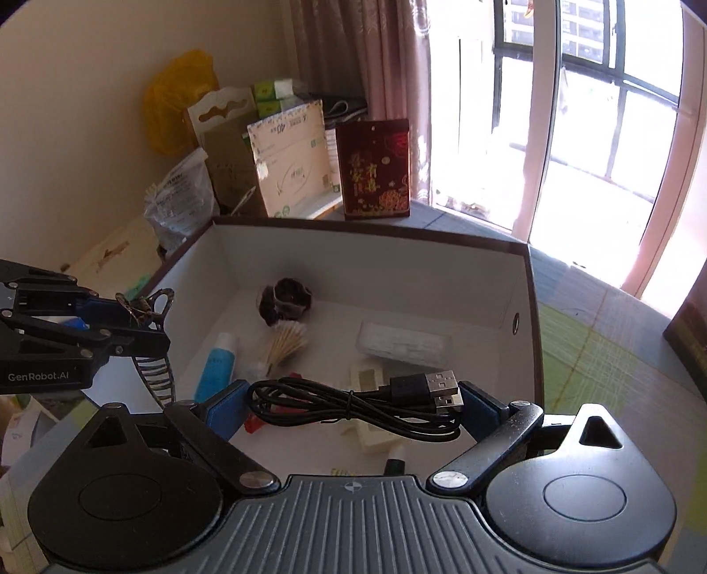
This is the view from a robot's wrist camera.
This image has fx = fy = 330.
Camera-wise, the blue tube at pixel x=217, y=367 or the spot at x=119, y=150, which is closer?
the blue tube at pixel x=217, y=367
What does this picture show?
A black gripper holds a bundled USB cable over an open white box of small items on a table, while another gripper at the left holds a claw-style hair clip, with a bright window behind.
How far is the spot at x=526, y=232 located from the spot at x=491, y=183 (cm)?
They're about 35.2 cm apart.
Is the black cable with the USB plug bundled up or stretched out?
The black cable is coiled and bundled up.
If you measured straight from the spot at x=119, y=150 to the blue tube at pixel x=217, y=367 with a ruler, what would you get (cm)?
Around 142.7 cm, point to point.
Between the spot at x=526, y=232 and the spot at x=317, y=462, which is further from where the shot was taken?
Probably the spot at x=526, y=232.
